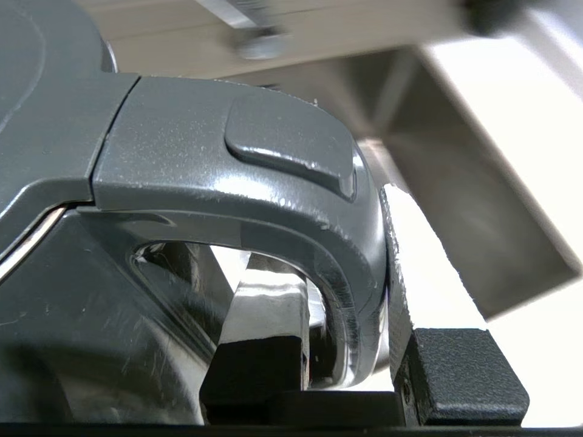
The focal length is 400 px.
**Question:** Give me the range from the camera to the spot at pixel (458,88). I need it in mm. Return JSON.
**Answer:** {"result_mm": 518}

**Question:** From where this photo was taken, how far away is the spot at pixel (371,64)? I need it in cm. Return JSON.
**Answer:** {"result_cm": 53}

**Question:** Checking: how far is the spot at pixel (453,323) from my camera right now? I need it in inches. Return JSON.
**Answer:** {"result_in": 3}

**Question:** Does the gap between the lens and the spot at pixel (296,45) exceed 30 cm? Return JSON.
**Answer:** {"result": true}

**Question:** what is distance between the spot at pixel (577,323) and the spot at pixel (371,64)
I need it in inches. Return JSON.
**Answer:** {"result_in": 15}

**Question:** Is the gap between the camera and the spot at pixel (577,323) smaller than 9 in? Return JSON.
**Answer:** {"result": false}

